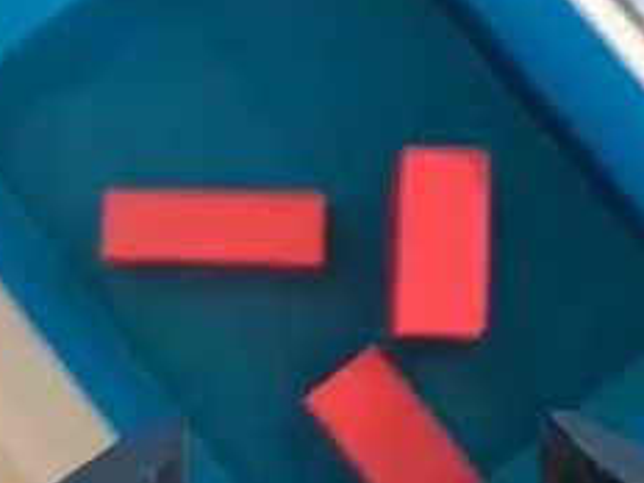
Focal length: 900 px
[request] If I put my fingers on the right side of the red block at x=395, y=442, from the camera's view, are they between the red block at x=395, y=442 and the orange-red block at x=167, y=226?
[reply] no
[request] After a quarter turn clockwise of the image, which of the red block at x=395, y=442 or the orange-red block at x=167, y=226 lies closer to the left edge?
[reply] the red block
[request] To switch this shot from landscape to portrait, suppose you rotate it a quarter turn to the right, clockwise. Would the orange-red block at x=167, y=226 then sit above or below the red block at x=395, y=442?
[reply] above
